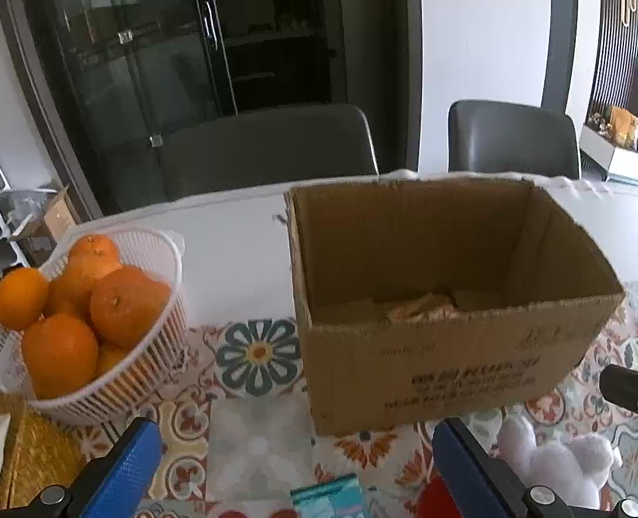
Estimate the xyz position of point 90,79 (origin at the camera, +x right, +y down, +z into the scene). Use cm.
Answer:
(-92.1, -81.3, 115.7)

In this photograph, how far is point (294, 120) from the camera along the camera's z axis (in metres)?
0.580

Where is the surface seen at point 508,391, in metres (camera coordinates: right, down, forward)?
(0.159, 0.102, 0.254)

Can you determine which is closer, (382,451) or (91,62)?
(382,451)

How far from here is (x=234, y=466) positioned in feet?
0.856

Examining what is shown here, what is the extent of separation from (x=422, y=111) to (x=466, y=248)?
1.194 metres

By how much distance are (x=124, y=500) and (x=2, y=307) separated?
1.220ft

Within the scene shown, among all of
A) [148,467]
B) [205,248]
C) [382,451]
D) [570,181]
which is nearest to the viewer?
[148,467]

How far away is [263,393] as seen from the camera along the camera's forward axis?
31.5 centimetres

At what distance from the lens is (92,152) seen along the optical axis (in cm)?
137.6

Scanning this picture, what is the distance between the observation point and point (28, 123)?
1.095m

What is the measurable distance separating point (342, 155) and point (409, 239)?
0.322m

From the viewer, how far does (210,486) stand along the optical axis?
24.6 cm

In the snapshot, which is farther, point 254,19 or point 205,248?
point 254,19

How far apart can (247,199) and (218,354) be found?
30.0cm

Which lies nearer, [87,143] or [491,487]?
[491,487]

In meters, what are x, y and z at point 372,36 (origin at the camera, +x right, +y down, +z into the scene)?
(0.237, -0.965, 1.320)

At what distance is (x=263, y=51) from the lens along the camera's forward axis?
1447 millimetres

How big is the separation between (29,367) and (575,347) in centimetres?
44.2

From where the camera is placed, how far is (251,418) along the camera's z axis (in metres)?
0.295

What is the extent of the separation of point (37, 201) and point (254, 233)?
1330 mm

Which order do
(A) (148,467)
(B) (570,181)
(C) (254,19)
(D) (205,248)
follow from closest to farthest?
(A) (148,467) → (D) (205,248) → (B) (570,181) → (C) (254,19)

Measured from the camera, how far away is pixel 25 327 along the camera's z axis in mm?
308
